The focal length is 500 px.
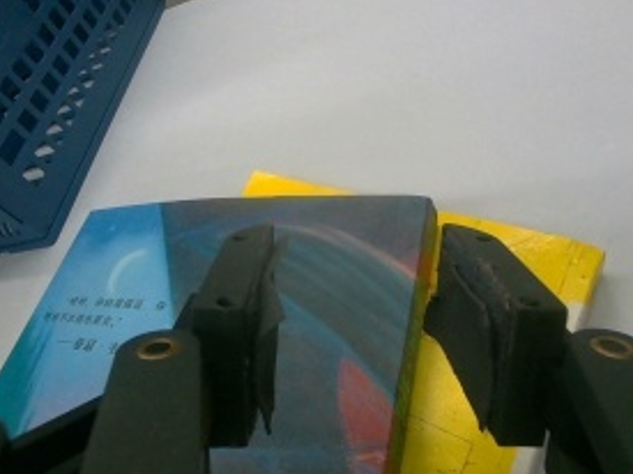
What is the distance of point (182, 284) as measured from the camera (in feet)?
0.603

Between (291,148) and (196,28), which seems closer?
(291,148)

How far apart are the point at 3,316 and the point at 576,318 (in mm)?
283

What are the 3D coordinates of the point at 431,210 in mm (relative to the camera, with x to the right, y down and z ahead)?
(38, -9, 167)

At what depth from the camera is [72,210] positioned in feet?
1.013

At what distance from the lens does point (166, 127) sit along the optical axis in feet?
1.042

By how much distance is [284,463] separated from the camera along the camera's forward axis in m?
0.134

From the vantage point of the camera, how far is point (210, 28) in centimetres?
37.4

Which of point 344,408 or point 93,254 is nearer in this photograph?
point 344,408

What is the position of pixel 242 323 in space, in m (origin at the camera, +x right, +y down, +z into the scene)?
(-0.011, 0.012, 0.072)

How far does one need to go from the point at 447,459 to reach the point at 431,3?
0.802 ft

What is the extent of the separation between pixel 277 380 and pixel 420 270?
0.179ft

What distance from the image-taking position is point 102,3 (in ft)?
1.189

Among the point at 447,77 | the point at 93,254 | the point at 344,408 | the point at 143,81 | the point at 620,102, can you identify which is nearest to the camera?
the point at 344,408

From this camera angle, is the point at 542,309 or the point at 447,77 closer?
the point at 542,309

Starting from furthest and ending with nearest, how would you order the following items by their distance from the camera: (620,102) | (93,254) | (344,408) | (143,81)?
1. (143,81)
2. (93,254)
3. (620,102)
4. (344,408)

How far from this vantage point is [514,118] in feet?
0.701

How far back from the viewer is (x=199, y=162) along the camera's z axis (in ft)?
0.930

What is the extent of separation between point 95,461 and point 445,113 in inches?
8.37

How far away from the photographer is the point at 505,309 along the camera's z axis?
73 mm

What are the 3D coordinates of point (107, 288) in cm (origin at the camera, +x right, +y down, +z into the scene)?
(-8.4, 2.1, 20.1)

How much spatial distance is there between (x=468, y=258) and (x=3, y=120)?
28.7 centimetres

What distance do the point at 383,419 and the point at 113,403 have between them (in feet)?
0.290
